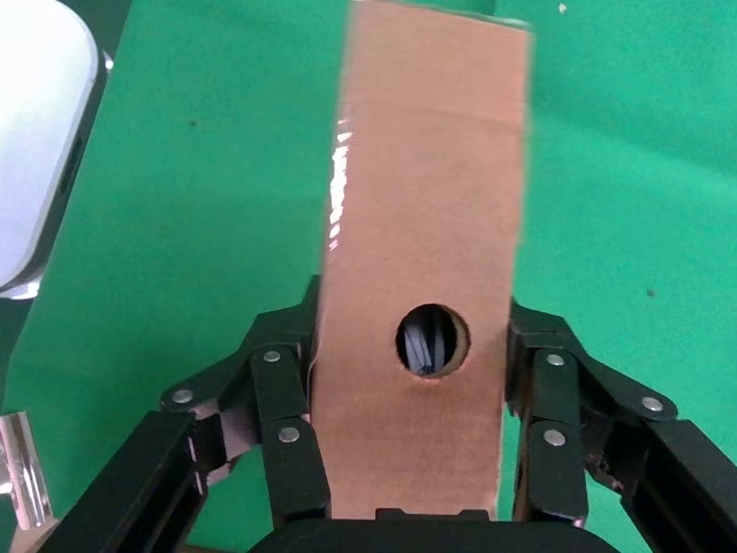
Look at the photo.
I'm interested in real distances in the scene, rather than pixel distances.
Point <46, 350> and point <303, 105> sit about 26.2cm from each other.
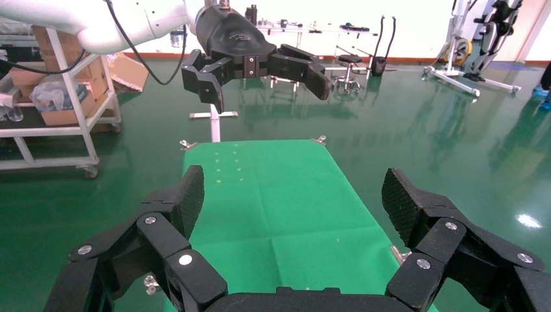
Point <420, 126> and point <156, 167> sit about 184.1cm from each other.
